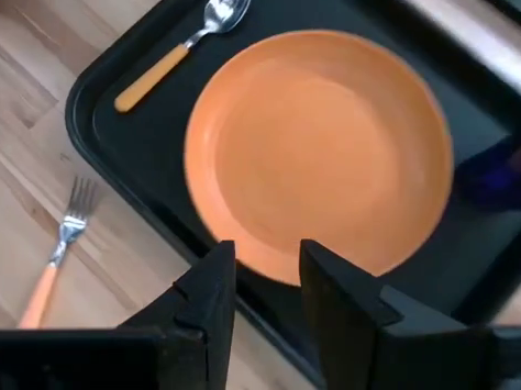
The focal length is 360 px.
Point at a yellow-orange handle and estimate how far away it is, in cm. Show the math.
Location: (136, 91)
Opposite edges: (116, 109), (184, 46)
Apparent span = √((184 − 116)² + (109 − 46)²) = 93 px
Actual span ≈ 9.9 cm
Distance from the camera = focal length × actual span / apparent span = 360 × 9.9 / 93 = 38.3 cm
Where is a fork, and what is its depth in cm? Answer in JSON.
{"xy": [82, 196], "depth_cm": 36.8}
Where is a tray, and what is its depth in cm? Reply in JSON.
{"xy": [462, 275], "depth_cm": 34.8}
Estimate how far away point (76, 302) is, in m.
0.349
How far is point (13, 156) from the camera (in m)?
0.376
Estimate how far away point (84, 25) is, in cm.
40.0
